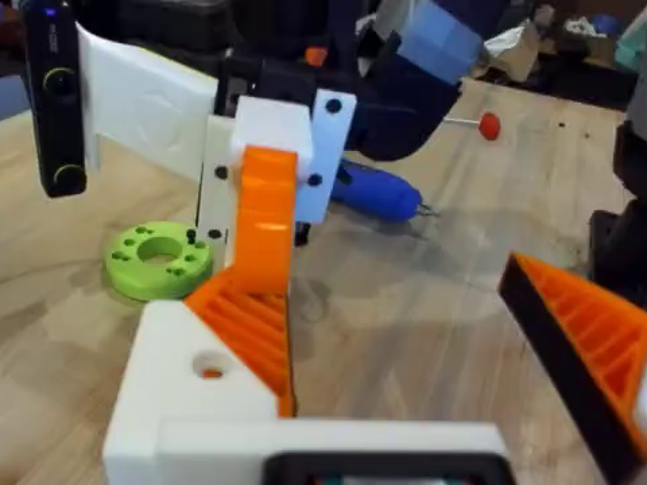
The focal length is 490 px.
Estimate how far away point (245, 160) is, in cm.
17.2
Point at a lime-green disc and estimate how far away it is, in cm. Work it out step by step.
Location: (158, 263)
Edge pixels: (106, 265), (212, 256)
Size in pixels = √((212 − 106)² + (265 − 256)²) = 106 px
Actual size ≈ 8.6 cm
Distance = focal length × actual size / size in pixels = 490 × 8.6 / 106 = 39.8 cm
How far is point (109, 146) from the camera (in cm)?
60.4
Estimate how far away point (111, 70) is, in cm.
26.9
